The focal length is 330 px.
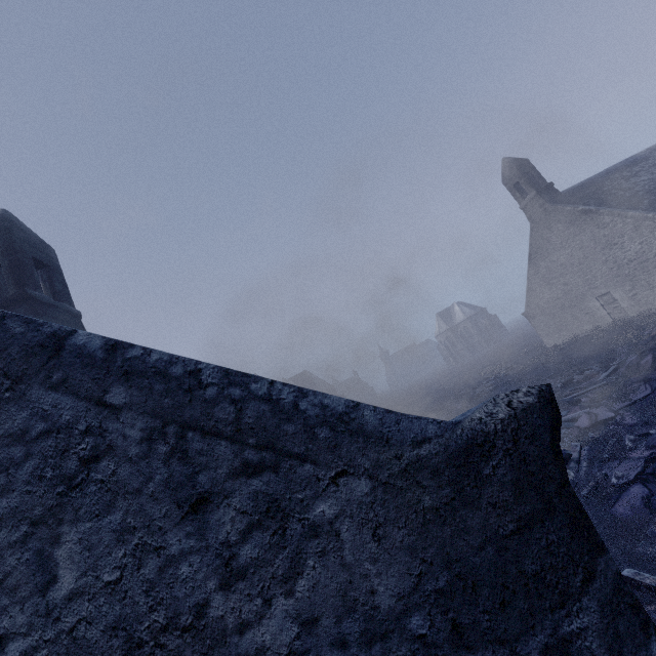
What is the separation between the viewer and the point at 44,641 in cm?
133

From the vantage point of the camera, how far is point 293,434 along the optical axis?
1464mm

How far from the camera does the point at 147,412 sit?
1520 millimetres

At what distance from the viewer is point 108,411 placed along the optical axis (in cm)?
153

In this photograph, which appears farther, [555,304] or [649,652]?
[555,304]

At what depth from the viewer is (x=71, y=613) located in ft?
4.41

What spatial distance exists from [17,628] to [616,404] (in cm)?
1177

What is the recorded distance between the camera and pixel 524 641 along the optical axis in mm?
1249

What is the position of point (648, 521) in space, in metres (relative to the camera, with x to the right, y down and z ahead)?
(4.30, 2.59, 4.40)

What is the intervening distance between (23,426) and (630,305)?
25994 mm

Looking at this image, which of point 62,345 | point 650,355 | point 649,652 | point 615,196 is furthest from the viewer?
point 615,196

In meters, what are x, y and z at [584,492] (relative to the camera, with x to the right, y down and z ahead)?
(4.57, 2.93, 5.84)

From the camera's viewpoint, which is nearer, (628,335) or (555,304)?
(628,335)

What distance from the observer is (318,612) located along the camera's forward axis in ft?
4.27

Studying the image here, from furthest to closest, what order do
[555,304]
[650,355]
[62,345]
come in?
1. [555,304]
2. [650,355]
3. [62,345]

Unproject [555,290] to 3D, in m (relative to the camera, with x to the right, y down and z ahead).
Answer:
(16.20, -2.67, 23.41)

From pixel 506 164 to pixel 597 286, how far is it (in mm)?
9993

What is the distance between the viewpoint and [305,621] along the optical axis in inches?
51.0

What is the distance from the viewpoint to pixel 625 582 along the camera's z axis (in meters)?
1.33

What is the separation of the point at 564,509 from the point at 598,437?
8111mm

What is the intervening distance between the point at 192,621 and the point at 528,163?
2778cm

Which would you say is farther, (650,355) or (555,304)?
(555,304)

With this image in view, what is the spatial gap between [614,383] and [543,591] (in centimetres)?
1263
